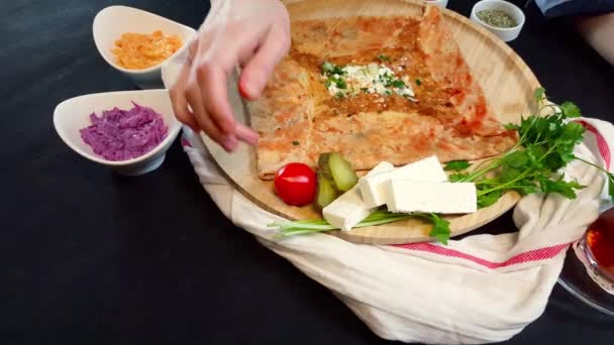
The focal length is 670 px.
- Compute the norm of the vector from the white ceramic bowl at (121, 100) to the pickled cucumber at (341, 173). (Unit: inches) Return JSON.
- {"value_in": 8.0}
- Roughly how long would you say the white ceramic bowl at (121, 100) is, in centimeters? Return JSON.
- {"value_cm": 10.4}
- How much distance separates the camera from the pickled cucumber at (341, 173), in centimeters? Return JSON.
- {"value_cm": 51.7}
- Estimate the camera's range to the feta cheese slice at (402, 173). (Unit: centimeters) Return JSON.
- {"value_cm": 51.4}
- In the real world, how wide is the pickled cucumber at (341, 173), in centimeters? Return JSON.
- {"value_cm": 1.7}
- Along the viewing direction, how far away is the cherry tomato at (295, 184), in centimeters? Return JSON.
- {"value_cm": 51.3}
